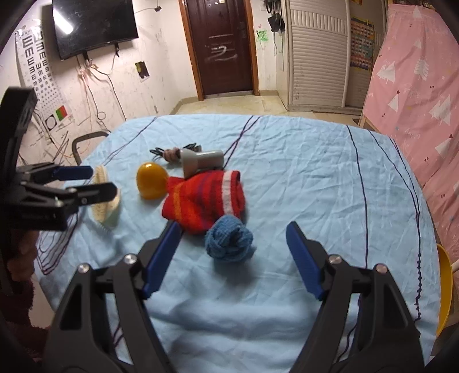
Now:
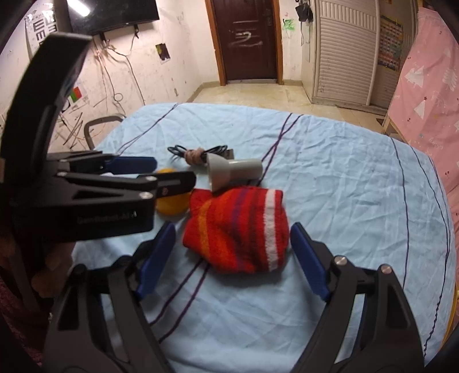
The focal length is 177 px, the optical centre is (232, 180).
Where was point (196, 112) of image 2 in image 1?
[173, 122]
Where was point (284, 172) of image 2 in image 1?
[243, 159]
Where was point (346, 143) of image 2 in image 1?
[300, 133]
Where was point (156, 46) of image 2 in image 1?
[136, 64]
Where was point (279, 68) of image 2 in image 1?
[254, 79]
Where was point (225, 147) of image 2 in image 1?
[194, 144]
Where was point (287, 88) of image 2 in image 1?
[263, 98]
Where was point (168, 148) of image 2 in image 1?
[150, 151]
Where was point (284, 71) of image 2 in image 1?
[259, 82]
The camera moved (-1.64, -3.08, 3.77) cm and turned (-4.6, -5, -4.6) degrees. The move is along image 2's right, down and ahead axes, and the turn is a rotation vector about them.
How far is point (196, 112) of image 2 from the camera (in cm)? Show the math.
Match in image 1: (173, 122)
Lens distortion: too large to triangulate
Depth by eye ≈ 26.4 cm
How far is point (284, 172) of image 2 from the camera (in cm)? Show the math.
Match in image 1: (243, 159)
Lens distortion: small
Without the rotation = (243, 159) rotated by (4.6, 5, 4.6) degrees = (261, 146)
Disparity in y = 146 − 172 = -26 px
Pixels from centre = 146 − 180 = -34 px
Depth = (focal length × move down − pixels from centre × move ahead) / disparity = (177 × (-3.08) − (-34) × 3.77) / (-26) = (-545.16 − (-128.18)) / (-26) = -416.98 / (-26) = 16.0 cm
